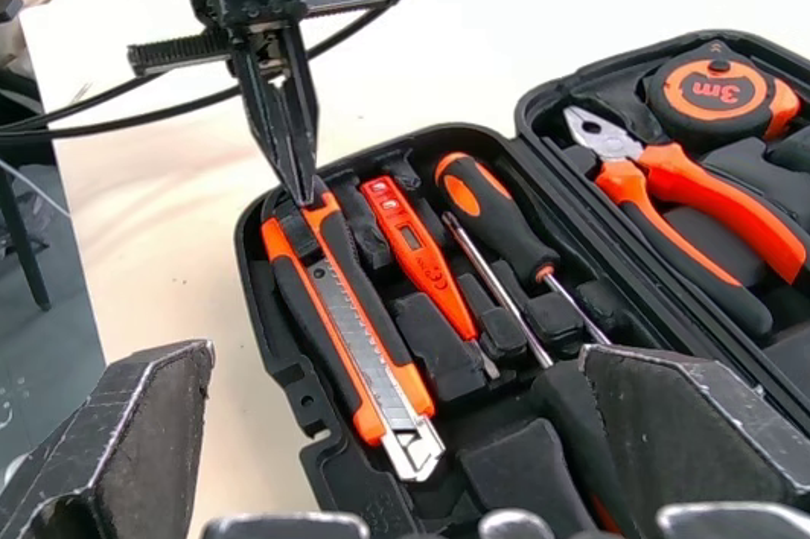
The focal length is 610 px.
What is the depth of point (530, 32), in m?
0.397
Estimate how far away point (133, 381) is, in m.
0.073
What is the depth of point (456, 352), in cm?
23.2
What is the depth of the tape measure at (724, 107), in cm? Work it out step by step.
Real size ≈ 6.3 cm
Endpoints: (662, 66), (770, 138)
Size in pixels = √((770 - 662)² + (138 - 66)²) = 130 px
Distance from the camera = focal length × real size / size in pixels = 610 × 6.3 / 130 = 29.6 cm
